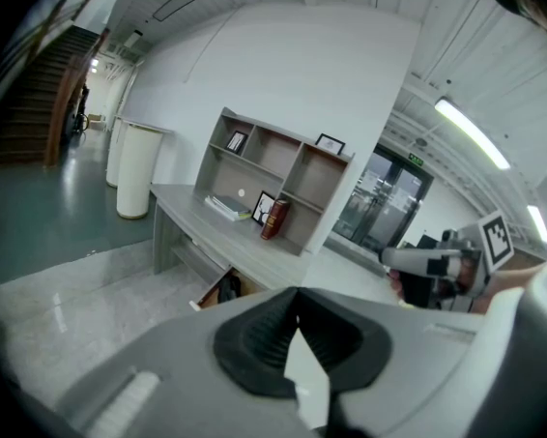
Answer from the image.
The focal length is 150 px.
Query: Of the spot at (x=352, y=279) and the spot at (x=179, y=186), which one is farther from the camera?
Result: spot at (x=352, y=279)
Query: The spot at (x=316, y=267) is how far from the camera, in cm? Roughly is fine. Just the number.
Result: 241
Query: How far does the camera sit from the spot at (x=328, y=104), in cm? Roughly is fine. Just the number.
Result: 71
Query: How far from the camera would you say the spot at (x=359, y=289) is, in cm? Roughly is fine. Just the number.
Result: 218
